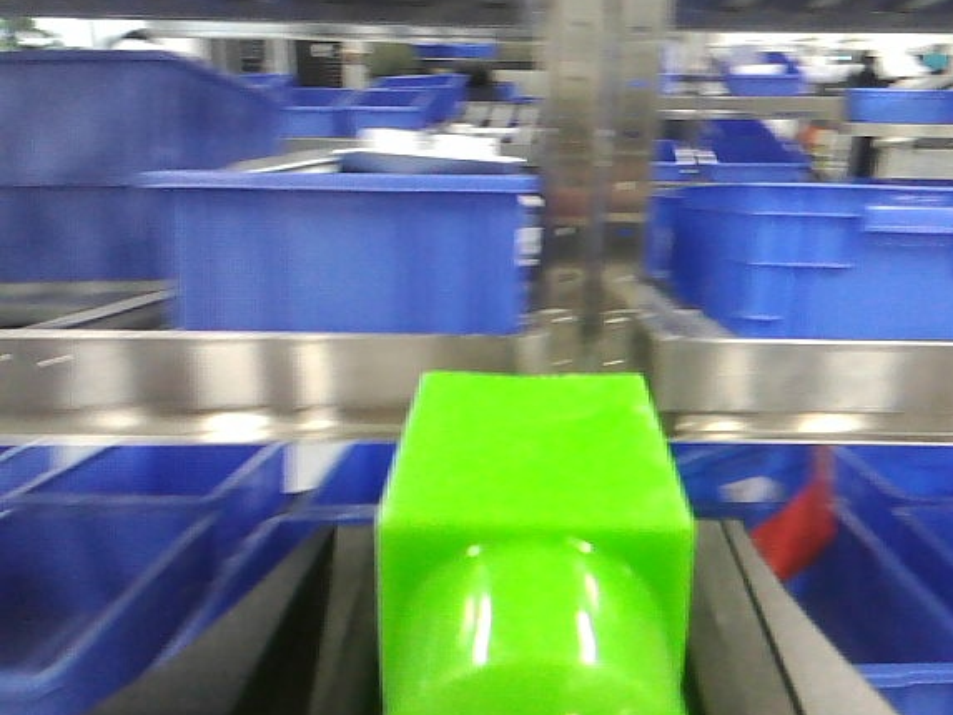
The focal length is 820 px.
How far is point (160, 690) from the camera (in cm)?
7.5
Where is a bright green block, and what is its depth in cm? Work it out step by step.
Position in the image: (533, 562)
Edges: (378, 575), (691, 575)
Apparent size = 691 - 378 = 313 px
True size ≈ 3.2 cm
Depth = focal length * true size / apparent size = 820 * 3.2 / 313 = 8.4 cm
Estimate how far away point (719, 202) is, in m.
0.882
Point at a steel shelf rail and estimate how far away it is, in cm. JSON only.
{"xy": [250, 381], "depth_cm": 75.7}
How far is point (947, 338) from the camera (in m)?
0.813
